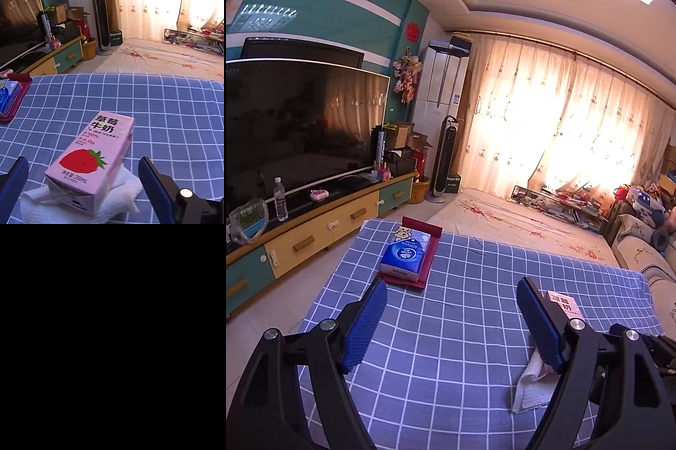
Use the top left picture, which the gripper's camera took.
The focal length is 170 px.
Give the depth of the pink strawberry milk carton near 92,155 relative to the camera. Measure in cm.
14.2 centimeters
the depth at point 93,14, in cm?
199.8 centimeters
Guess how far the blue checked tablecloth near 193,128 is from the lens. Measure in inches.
9.3 inches
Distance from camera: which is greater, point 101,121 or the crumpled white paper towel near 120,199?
point 101,121
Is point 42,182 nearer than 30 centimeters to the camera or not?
yes
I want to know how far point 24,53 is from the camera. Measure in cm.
145.9 centimeters
